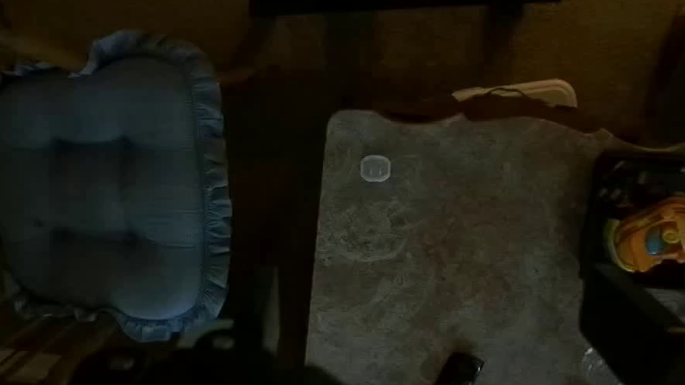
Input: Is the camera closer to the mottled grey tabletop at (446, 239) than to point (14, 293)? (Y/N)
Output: Y
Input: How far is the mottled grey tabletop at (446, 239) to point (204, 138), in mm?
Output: 405 millimeters
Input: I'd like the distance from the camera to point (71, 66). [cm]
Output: 88.2 centimeters
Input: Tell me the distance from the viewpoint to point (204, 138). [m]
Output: 0.894 meters
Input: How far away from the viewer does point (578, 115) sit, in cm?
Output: 76.9 centimeters
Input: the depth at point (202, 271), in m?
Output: 0.937 meters
